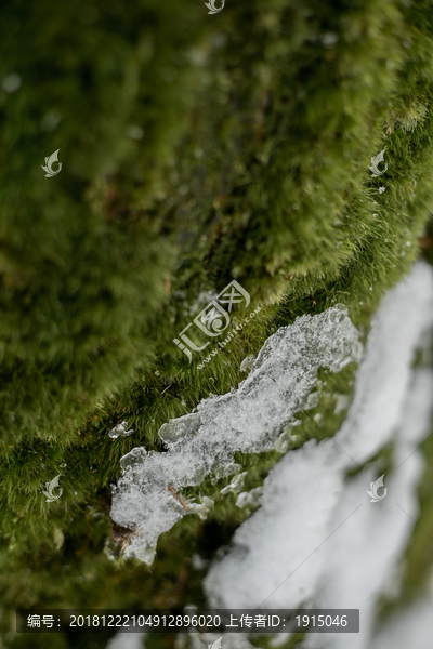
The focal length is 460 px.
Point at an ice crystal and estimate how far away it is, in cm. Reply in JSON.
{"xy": [228, 426], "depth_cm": 16.0}
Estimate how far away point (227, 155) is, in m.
0.110
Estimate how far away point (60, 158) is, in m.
0.096
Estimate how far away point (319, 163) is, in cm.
11.4
